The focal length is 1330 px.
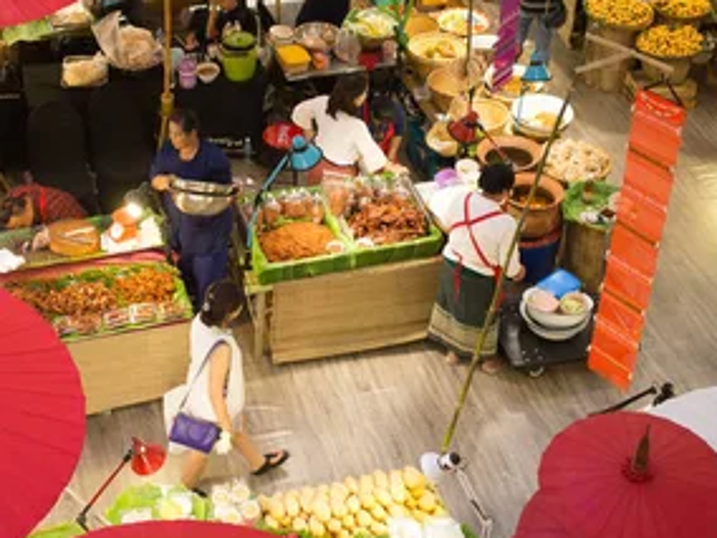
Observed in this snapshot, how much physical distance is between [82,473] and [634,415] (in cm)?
379

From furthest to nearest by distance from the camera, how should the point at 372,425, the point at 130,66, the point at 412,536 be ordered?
the point at 130,66, the point at 372,425, the point at 412,536

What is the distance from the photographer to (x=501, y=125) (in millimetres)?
8878

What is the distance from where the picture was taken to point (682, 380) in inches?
321

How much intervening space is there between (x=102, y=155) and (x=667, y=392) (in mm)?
4132

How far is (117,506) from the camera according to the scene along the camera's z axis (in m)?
6.31

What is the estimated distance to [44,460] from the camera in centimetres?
392

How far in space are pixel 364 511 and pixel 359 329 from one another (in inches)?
69.5

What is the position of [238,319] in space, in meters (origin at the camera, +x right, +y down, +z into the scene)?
(-0.76, 0.32, 8.36)

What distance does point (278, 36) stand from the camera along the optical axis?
9450 mm

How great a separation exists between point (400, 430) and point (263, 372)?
2.96 ft

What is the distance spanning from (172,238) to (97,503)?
1638 mm

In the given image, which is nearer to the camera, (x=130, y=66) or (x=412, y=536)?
(x=412, y=536)

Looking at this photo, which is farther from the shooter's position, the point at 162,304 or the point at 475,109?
the point at 475,109

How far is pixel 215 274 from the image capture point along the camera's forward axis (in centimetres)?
767

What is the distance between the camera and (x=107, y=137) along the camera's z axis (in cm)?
880

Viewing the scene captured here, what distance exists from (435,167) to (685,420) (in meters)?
4.23

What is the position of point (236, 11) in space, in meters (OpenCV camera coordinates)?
(-0.86, -1.82, 9.29)

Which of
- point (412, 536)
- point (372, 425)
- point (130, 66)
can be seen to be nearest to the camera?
point (412, 536)

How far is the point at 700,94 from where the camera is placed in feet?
34.9

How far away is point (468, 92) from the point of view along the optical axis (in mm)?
8824

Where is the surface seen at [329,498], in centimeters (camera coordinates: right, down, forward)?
(-15, 112, 652)

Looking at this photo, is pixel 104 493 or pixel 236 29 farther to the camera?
pixel 236 29
